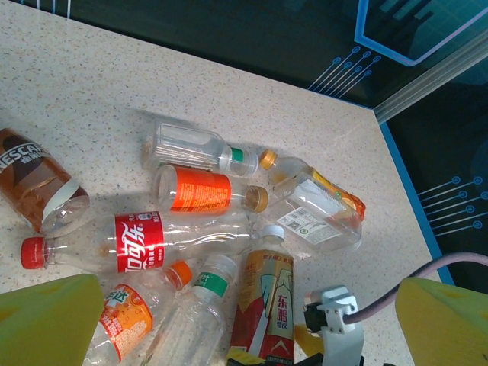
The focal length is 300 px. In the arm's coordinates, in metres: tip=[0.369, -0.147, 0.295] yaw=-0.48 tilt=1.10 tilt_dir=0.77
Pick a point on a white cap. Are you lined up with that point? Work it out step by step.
White cap: at (270, 230)
Spot straight below the gripper: (113, 330)
Error right in the image ≈ 0.184 m
Error up in the image ≈ 0.139 m
Image right, in the arm's axes = (cos(yaw), sin(yaw)) = (cos(-0.48), sin(-0.48)) = (0.887, -0.462)
Image up, in the arm's axes = (-sin(yaw), cos(yaw)) = (0.462, 0.887)
Move = error right × image right + error up × image up = 0.184 × (0.887, -0.462) + 0.139 × (0.462, 0.887) = (0.227, 0.038) m
Target = tip + move = (0.369, -0.147) + (0.227, 0.038) = (0.596, -0.109) m
Distance to move = √(0.227² + 0.038²) = 0.230 m
Lined up (within 0.02 m)? 0.230 ≥ 0.02, so no
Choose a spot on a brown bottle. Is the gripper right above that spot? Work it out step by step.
Brown bottle: at (38, 188)
Spot straight below the gripper: (113, 330)
Error right in the image ≈ -0.092 m
Error up in the image ≈ 0.112 m
Image right, in the arm's axes = (cos(yaw), sin(yaw)) = (cos(-0.48), sin(-0.48)) = (0.887, -0.462)
Image up, in the arm's axes = (-sin(yaw), cos(yaw)) = (0.462, 0.887)
Move = error right × image right + error up × image up = -0.092 × (0.887, -0.462) + 0.112 × (0.462, 0.887) = (-0.030, 0.142) m
Target = tip + move = (0.369, -0.147) + (-0.030, 0.142) = (0.339, -0.005) m
Distance to move = √((-0.030)² + 0.142²) = 0.145 m
Lined up (within 0.02 m)? 0.145 ≥ 0.02, so no
